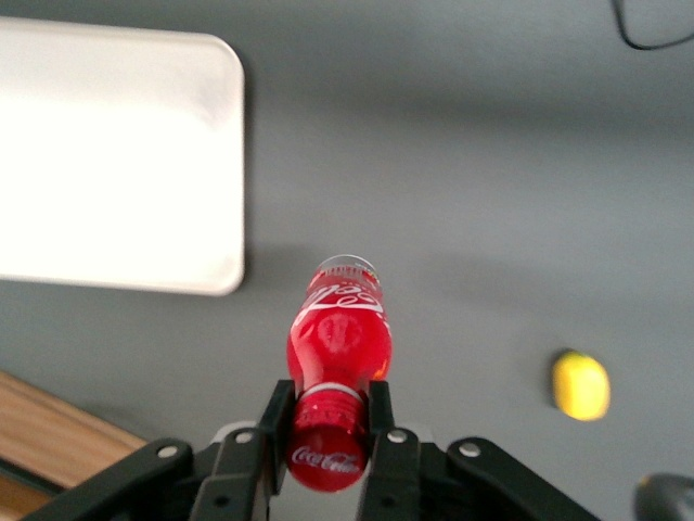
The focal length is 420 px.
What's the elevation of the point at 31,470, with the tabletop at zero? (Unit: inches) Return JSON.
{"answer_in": 3.6}
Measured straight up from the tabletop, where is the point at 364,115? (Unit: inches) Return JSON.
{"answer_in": 0.0}
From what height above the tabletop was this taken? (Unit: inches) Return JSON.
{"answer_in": 17.7}
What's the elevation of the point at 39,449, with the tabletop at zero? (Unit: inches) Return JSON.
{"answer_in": 2.6}
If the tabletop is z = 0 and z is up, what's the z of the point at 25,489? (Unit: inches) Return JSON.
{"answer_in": 3.8}
